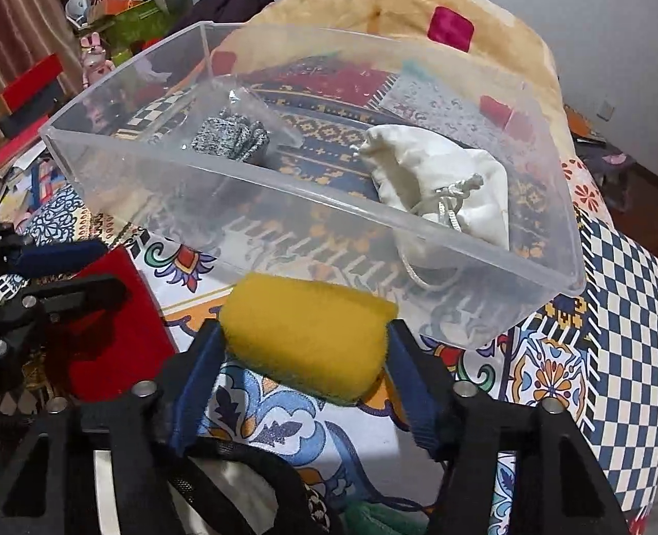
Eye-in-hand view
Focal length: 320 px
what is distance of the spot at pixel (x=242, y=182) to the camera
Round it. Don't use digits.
Nine centimetres
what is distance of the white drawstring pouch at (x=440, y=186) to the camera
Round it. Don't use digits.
Twelve centimetres
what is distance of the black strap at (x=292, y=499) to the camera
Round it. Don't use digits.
Seven centimetres
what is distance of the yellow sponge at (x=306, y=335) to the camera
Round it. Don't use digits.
Eleven centimetres
